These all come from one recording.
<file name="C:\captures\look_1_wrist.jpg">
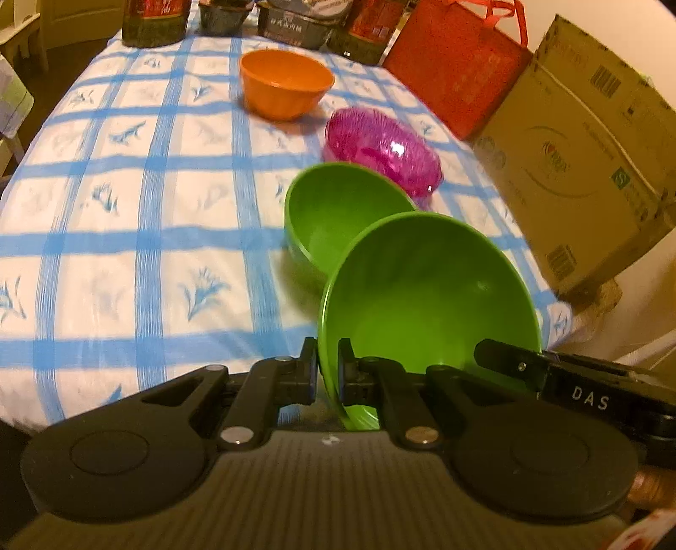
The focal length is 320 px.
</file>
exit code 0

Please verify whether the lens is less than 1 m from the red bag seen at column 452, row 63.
Yes

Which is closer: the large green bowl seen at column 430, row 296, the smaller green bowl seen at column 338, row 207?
I'd say the large green bowl.

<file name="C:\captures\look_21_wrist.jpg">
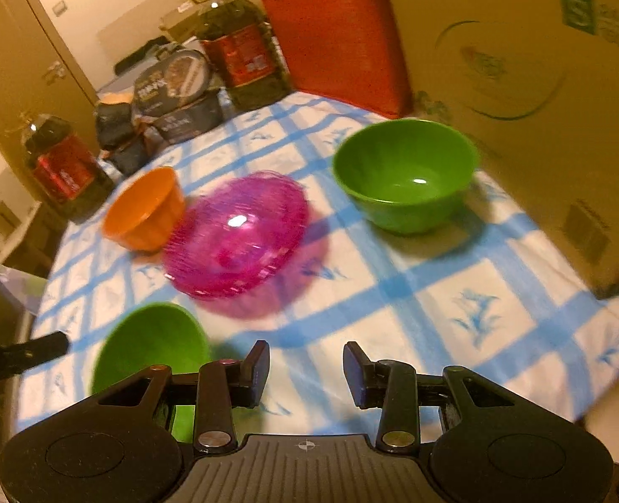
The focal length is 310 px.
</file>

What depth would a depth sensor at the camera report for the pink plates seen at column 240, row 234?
About 0.396 m from the camera.

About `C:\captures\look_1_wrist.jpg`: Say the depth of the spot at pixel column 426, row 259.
It's roughly 0.193 m from the lens.

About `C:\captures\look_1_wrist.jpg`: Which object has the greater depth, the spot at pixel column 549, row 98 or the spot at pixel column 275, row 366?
I think the spot at pixel column 549, row 98.

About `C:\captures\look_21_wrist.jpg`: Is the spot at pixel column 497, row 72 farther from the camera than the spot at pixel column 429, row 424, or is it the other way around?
The spot at pixel column 497, row 72 is farther.

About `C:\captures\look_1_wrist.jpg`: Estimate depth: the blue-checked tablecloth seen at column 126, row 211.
That's 0.286 m.

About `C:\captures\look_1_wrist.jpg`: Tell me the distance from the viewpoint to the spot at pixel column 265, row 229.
Estimated at 0.339 m.

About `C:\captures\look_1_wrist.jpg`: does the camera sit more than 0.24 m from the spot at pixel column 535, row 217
Yes

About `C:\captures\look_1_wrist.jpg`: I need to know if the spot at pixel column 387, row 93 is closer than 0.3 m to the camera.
No

